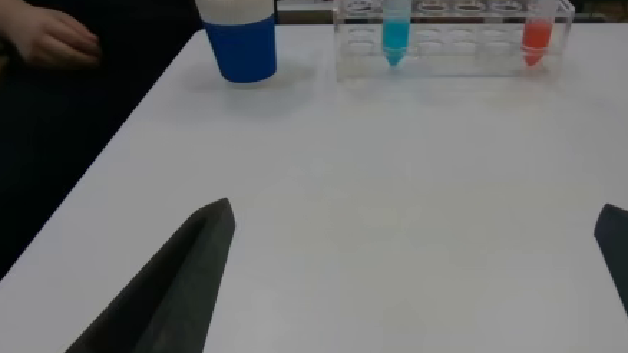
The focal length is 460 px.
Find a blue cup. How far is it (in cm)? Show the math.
Location: (231, 16)
Endpoints: (207, 31), (274, 29)
Size in pixels = sqrt((274 - 207)^2 + (31 - 29)^2) = 67 px
Physical size: about 6.4 cm
Distance = focal length * physical size / size in pixels = 460 * 6.4 / 67 = 43.9 cm
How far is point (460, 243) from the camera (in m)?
0.322
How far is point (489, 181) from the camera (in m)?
0.372
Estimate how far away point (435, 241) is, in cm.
32.3
